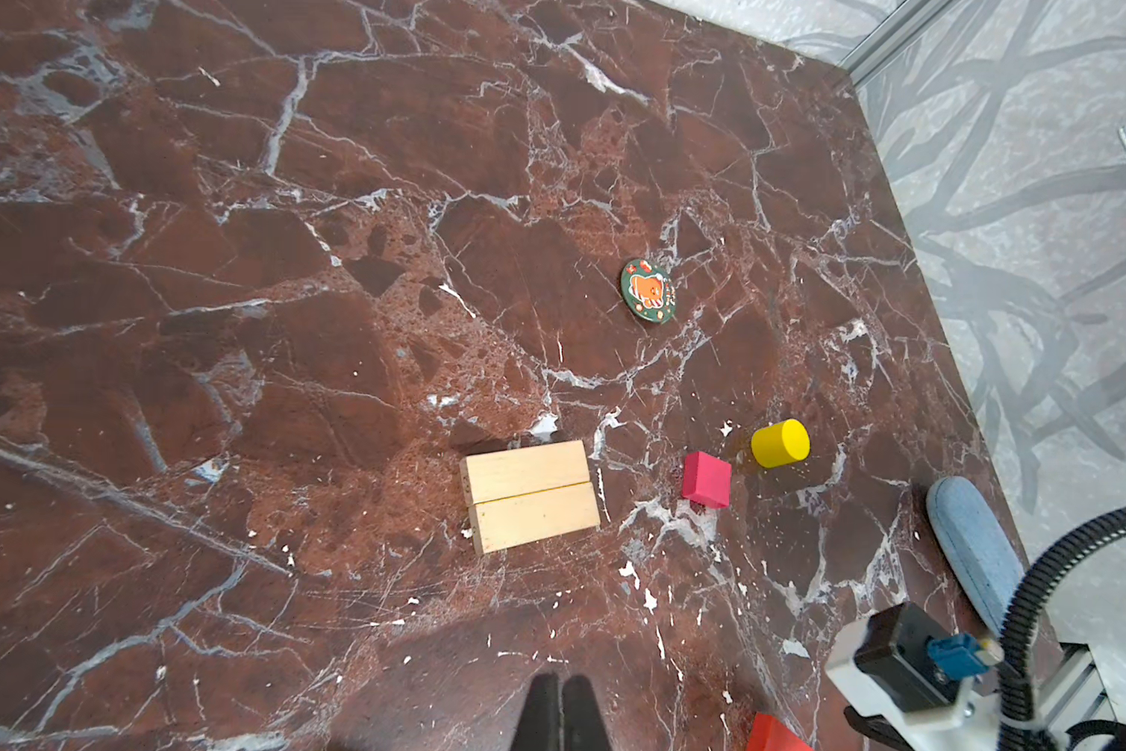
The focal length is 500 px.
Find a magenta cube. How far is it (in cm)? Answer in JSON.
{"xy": [707, 472], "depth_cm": 35.3}
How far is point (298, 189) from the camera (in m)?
0.282
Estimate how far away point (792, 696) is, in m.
0.359
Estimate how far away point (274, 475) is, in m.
0.242
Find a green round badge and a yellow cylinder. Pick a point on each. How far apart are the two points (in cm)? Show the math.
Green round badge: at (648, 289), depth ~ 37.9 cm
Yellow cylinder: at (782, 442), depth ~ 37.5 cm
Offset across the image ~ 14.7 cm
Depth offset = 37.9 - 37.5 = 0.4 cm
Straight-line distance = sqrt(offset across the image**2 + depth offset**2) = sqrt(14.7**2 + 0.4**2) = 14.7 cm
